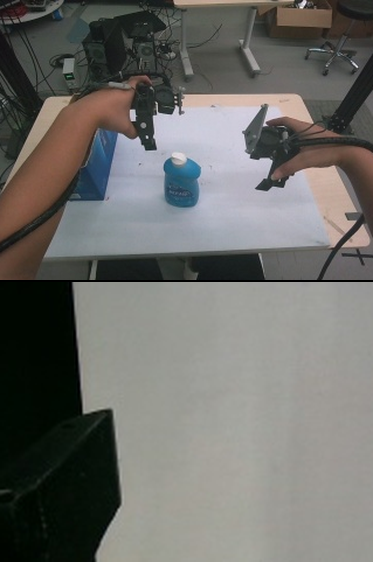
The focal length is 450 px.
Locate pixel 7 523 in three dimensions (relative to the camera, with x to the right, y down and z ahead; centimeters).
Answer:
(-2.5, 1.4, 6.8)

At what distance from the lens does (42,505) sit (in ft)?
0.237

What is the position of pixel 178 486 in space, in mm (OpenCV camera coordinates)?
(-4, 39, 275)

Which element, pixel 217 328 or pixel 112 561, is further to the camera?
pixel 112 561

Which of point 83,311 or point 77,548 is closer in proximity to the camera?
point 77,548

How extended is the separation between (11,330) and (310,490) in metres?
0.278

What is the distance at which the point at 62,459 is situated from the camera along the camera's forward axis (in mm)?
79

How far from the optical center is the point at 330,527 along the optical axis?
0.266 metres

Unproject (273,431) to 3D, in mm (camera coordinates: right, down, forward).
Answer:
(52, 5, 265)

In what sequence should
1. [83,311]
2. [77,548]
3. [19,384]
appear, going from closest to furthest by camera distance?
[77,548] < [83,311] < [19,384]

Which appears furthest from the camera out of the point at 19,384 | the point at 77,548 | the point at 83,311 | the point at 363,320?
the point at 19,384

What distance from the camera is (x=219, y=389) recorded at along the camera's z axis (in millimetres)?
266

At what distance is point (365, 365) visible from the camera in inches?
9.99

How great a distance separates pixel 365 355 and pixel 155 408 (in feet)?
0.423

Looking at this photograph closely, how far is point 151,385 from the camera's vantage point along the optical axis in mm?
271

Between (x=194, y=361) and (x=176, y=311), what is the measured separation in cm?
3.1

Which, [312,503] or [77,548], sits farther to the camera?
[312,503]

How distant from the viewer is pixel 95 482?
9.1 cm

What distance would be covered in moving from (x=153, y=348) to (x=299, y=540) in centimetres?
14.6

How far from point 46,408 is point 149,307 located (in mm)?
183

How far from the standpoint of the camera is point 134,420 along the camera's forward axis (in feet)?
0.902

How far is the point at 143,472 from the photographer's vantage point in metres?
0.277

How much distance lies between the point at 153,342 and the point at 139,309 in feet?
0.069
